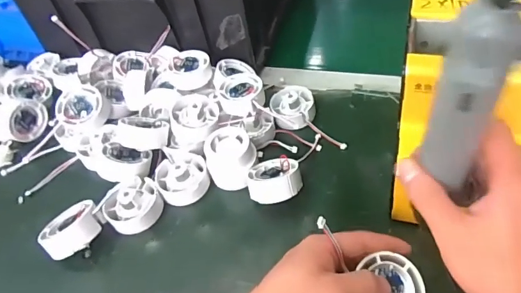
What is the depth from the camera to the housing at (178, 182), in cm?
43.7
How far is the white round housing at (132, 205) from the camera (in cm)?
41.5
